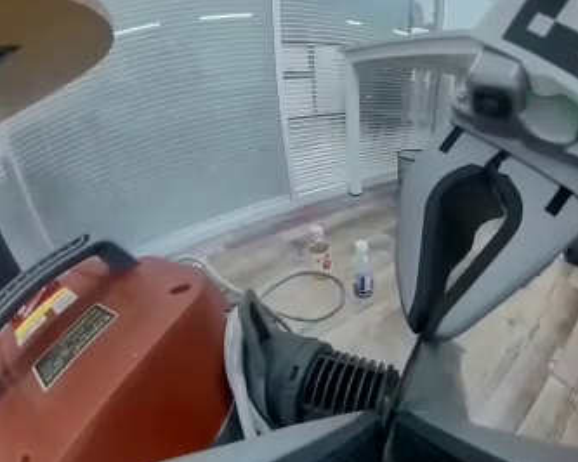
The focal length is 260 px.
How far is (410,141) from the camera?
1.551m

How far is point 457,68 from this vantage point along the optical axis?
0.954 m

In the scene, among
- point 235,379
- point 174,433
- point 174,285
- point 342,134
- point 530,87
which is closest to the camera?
point 530,87

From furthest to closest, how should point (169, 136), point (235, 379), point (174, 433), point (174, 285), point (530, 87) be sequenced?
1. point (169, 136)
2. point (174, 285)
3. point (235, 379)
4. point (174, 433)
5. point (530, 87)

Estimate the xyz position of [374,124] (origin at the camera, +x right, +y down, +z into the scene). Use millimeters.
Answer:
(429, -602, 1382)

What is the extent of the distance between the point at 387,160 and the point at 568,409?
1.521 m

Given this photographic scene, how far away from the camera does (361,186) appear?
1515mm

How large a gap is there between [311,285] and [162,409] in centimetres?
72.3

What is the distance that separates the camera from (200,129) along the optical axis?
109.3 cm

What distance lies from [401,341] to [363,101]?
120.9 cm

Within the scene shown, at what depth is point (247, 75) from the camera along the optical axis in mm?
1079

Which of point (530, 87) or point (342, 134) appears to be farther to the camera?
point (342, 134)

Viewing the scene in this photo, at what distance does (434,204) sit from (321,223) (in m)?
1.069

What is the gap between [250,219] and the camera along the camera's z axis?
4.299 feet

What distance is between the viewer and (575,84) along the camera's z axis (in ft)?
0.190

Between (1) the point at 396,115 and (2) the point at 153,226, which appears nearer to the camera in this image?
(2) the point at 153,226

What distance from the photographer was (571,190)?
0.231 ft

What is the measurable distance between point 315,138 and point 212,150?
0.480 metres

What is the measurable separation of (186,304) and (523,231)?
17.0 centimetres

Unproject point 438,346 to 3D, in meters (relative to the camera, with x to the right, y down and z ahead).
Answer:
(0.075, 0.060, 0.111)

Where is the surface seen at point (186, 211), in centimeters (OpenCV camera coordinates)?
(-44.1, -9.1, 119.3)

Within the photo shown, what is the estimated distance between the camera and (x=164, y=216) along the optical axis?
1.155 m

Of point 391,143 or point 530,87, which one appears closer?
point 530,87
